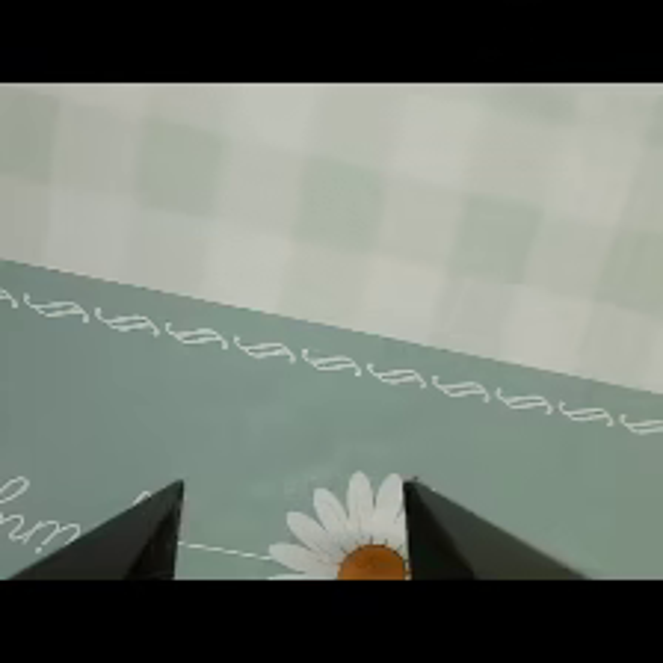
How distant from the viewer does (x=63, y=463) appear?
359 mm

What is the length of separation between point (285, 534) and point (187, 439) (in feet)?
0.25

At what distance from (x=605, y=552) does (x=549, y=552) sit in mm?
32

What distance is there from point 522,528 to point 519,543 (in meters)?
0.25

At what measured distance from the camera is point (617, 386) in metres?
0.37

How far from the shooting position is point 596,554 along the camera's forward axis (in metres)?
0.39

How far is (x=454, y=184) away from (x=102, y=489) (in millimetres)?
241

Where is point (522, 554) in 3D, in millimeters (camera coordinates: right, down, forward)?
(49, 39, 143)

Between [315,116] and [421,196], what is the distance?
0.215 ft

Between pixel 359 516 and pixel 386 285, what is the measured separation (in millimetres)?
127

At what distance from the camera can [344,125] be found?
33.0 cm

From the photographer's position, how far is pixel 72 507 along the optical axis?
0.36m

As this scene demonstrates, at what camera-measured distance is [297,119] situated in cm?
32.8

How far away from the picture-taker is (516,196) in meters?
0.34

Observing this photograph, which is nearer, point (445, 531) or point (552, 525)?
point (445, 531)

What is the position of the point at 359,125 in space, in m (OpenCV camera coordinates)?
(0.035, -0.119, 0.330)

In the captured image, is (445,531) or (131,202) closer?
(445,531)

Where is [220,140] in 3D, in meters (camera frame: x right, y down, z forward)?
(-0.033, -0.111, 0.328)

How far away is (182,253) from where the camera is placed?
340 millimetres

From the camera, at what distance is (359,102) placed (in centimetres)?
32.8

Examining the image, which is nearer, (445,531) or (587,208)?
(445,531)
